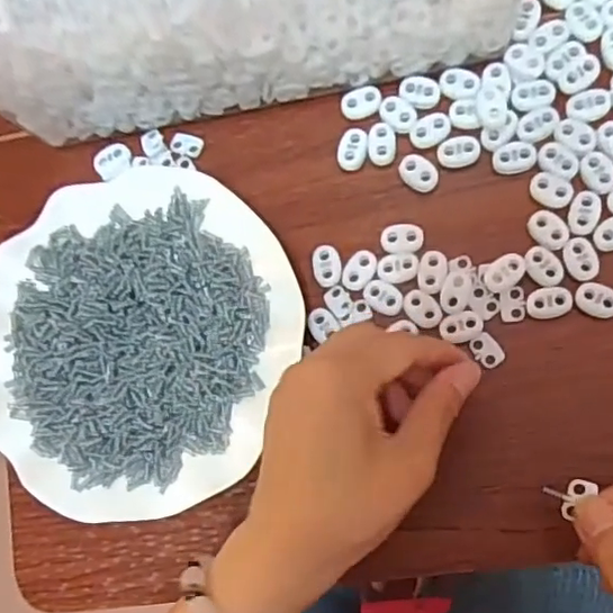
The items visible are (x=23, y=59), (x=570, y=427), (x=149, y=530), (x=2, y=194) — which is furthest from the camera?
(x=2, y=194)

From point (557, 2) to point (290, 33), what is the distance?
0.142 meters

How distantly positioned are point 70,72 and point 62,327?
129 mm

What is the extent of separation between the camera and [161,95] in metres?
0.391

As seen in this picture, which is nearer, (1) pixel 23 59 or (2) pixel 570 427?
(2) pixel 570 427

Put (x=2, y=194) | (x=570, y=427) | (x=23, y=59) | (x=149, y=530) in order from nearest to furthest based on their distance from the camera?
(x=570, y=427)
(x=149, y=530)
(x=23, y=59)
(x=2, y=194)

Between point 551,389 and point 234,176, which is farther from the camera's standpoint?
point 234,176

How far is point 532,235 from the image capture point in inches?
13.58

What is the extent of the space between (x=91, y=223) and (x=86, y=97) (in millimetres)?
65

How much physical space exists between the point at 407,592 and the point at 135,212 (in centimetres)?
55.2

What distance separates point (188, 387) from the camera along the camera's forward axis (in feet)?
1.150

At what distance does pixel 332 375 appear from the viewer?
25.5cm

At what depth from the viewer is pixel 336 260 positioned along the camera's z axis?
36.6 centimetres

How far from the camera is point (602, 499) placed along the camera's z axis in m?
0.250

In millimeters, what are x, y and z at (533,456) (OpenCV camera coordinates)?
(117, 77, 314)

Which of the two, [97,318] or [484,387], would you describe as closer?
[484,387]

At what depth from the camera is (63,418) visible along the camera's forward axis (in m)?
0.361

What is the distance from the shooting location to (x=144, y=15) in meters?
0.379

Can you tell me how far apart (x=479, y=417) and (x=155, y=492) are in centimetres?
17.6

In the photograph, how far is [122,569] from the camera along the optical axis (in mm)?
346

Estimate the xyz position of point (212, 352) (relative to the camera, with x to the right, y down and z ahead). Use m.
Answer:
(-0.049, 0.028, 0.353)

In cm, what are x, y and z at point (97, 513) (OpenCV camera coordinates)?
(-11.1, 11.1, 33.6)

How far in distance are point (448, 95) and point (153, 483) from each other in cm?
26.2
